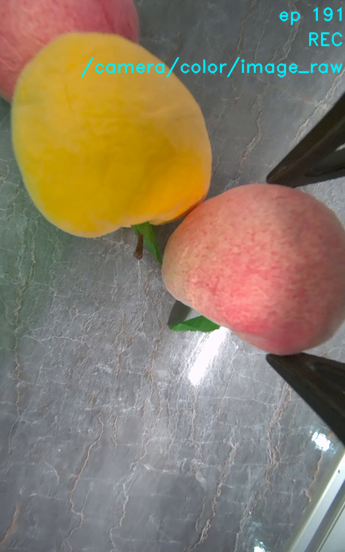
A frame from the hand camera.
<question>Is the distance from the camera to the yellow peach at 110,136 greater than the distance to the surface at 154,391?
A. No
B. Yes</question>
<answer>A</answer>
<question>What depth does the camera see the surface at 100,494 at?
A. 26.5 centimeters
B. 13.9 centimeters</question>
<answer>B</answer>
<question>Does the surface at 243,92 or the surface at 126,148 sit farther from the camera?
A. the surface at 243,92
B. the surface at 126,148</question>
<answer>A</answer>
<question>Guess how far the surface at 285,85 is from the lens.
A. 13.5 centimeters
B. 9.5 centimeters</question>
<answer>A</answer>
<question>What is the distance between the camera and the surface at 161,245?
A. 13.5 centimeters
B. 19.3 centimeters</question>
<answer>A</answer>
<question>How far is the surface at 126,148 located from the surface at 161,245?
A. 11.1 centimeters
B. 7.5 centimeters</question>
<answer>B</answer>
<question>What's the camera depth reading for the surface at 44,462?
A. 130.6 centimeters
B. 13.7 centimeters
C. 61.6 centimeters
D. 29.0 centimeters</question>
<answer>B</answer>
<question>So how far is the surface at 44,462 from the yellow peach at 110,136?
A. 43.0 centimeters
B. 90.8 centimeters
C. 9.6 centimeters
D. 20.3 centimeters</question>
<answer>D</answer>
